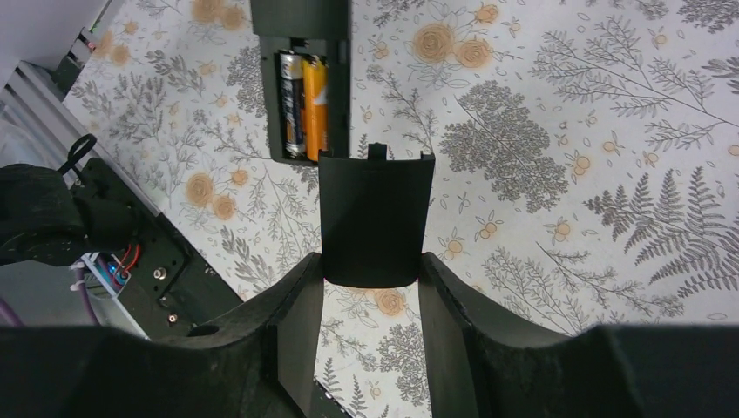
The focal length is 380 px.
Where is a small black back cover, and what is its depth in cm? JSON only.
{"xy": [376, 189], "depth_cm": 12.9}
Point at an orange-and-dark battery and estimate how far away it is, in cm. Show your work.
Location: (314, 67)
Edge pixels: (315, 56), (315, 160)
Span in the image = 160 - 56 = 104 px
True span: about 4.3 cm
Distance from the camera = focal length * true span / span in the image = 380 * 4.3 / 104 = 15.7 cm
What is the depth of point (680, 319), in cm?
29.9
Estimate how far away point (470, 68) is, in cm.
35.4
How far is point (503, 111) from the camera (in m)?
0.344
